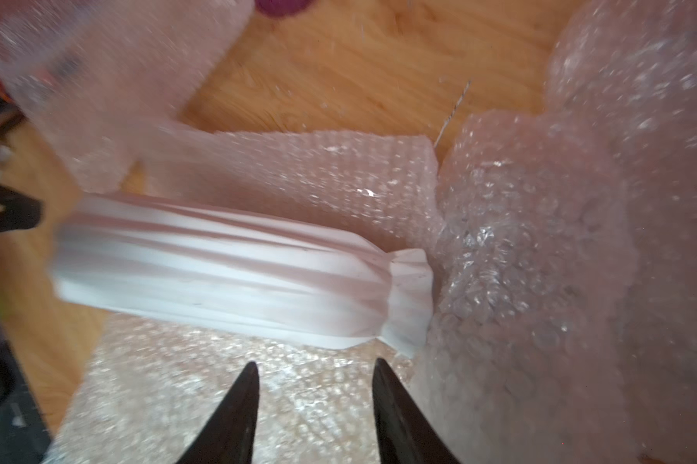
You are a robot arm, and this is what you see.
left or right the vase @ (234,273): left
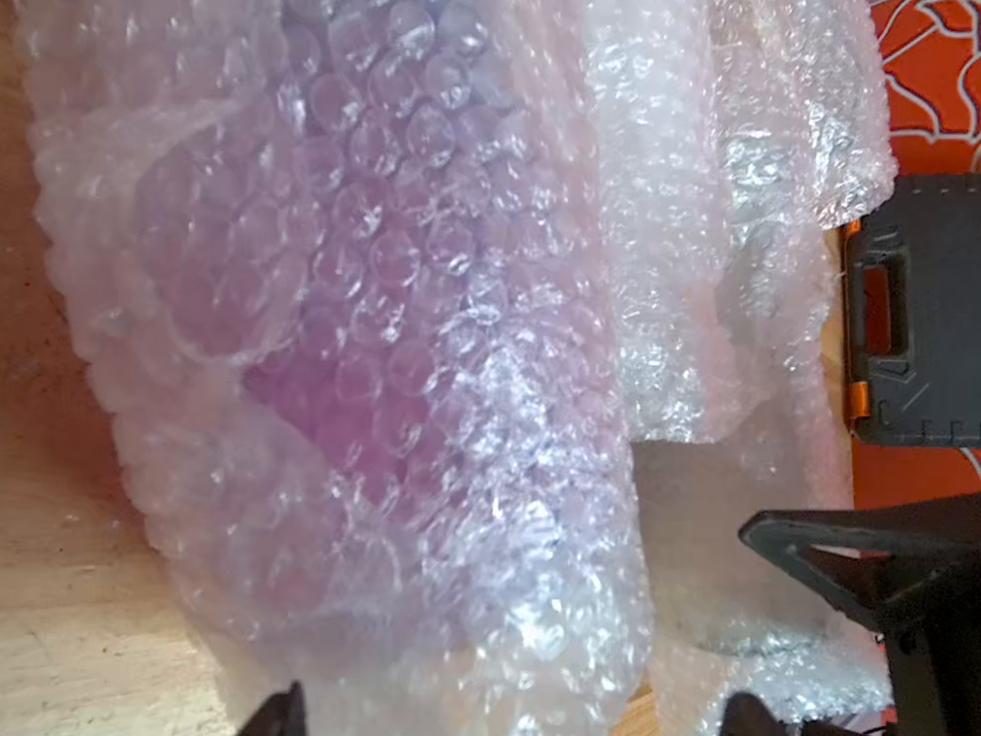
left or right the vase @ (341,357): left
